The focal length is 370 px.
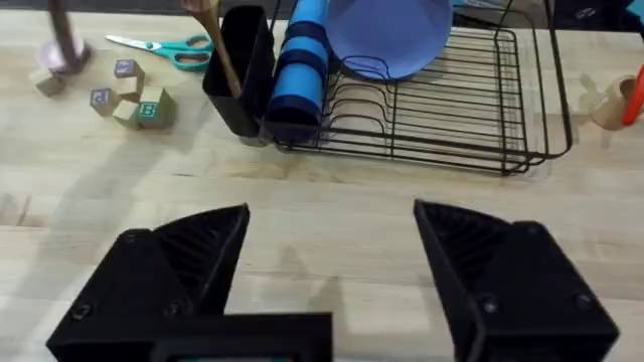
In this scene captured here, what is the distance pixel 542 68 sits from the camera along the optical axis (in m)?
0.615

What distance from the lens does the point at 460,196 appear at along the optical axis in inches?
20.58

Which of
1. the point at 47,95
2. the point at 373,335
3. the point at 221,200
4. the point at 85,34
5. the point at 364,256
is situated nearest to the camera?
the point at 373,335

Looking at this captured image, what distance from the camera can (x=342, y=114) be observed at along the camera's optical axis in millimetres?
584

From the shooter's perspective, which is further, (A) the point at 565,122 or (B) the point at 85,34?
(B) the point at 85,34

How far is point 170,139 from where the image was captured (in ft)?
1.865

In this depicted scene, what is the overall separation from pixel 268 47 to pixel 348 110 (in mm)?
154

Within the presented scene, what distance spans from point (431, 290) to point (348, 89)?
33.0cm

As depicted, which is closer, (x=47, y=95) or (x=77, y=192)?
(x=77, y=192)

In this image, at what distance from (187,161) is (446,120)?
0.401 m

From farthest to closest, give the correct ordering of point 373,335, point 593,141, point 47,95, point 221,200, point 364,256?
1. point 47,95
2. point 593,141
3. point 221,200
4. point 364,256
5. point 373,335

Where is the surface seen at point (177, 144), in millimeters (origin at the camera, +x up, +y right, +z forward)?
(48, -228, 565)

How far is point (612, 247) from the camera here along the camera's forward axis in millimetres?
489

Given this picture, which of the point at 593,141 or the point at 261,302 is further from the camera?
the point at 593,141

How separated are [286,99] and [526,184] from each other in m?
0.362

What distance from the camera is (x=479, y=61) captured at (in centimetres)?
62.3

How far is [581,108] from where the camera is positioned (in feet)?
1.912

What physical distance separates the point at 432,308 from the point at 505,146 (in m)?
0.267

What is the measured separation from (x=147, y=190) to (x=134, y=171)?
4.0cm

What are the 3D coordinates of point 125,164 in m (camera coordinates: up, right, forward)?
(0.017, -0.301, 0.551)

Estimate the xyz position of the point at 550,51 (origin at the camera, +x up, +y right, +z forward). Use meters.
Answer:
(0.214, 0.386, 0.631)

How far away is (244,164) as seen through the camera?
1.798ft

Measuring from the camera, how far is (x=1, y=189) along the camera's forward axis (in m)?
0.536
